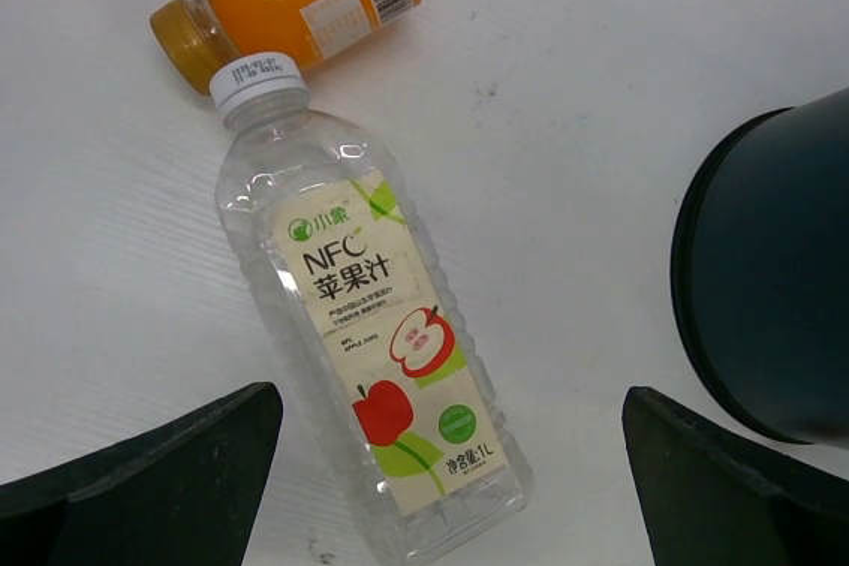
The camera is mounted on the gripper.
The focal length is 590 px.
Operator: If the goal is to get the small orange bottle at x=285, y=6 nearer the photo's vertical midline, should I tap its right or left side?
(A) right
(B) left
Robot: B
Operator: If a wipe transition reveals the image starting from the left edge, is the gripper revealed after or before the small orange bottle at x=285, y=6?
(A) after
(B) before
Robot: A
